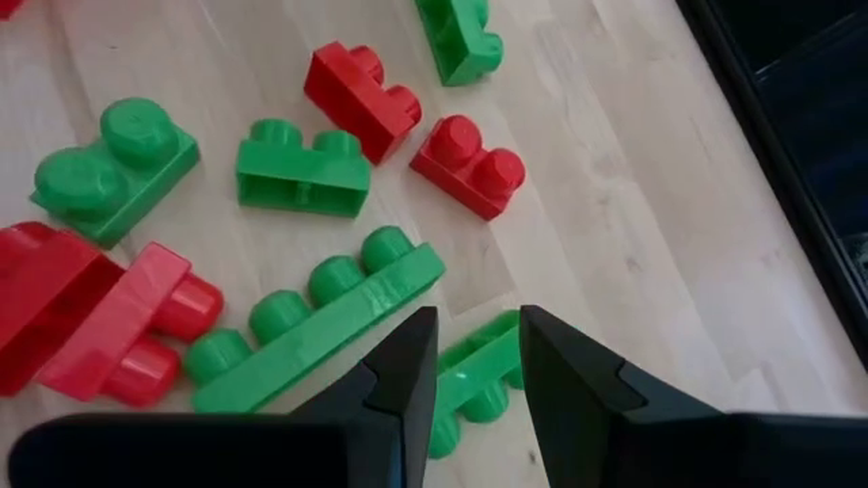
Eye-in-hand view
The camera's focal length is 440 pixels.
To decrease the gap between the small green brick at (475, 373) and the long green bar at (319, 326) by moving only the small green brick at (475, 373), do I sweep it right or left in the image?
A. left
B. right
A

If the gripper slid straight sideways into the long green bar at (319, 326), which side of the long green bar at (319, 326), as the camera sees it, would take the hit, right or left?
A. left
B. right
B

